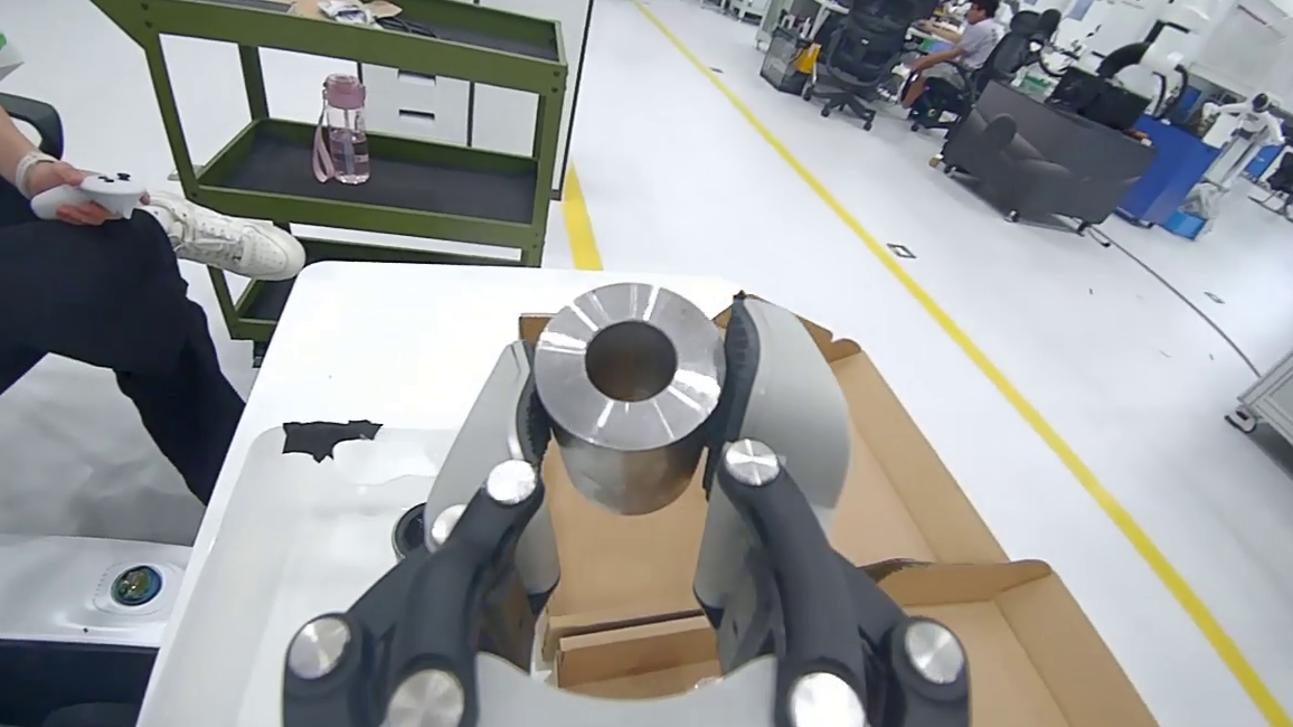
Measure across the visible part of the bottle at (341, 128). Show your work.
True size ≈ 21.1 cm
Endpoints: (341, 74), (341, 181)
Size in the image = 181 - 74 = 107 px
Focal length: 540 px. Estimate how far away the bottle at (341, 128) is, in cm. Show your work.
Distance = focal length · true size / size in the image = 540 · 21.1 / 107 = 106.5 cm
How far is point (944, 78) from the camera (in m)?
3.704
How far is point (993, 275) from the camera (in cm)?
231.8
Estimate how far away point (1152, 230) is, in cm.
331.3
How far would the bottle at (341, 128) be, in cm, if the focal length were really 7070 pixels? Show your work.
Distance = focal length · true size / size in the image = 7070 · 21.1 / 107 = 1394.2 cm
